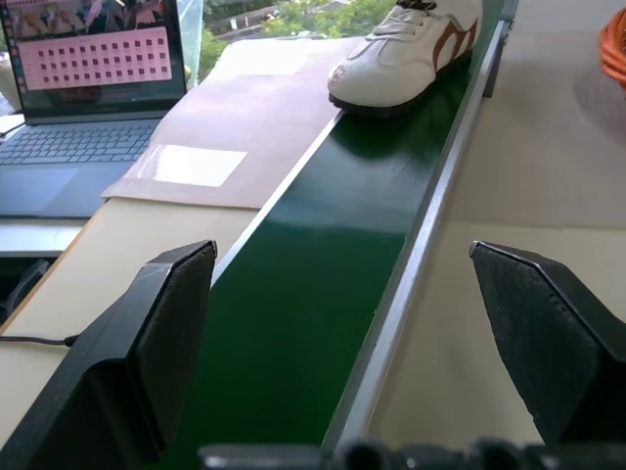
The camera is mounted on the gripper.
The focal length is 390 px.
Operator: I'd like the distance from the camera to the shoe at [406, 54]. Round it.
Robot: About 0.27 meters
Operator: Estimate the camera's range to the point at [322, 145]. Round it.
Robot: About 0.26 meters
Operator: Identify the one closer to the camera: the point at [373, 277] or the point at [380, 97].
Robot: The point at [373, 277]
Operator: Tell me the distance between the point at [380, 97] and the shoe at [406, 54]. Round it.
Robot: About 0.04 meters
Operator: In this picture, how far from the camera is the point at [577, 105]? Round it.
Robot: About 0.35 meters
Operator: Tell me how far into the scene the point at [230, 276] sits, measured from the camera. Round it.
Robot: About 0.17 meters
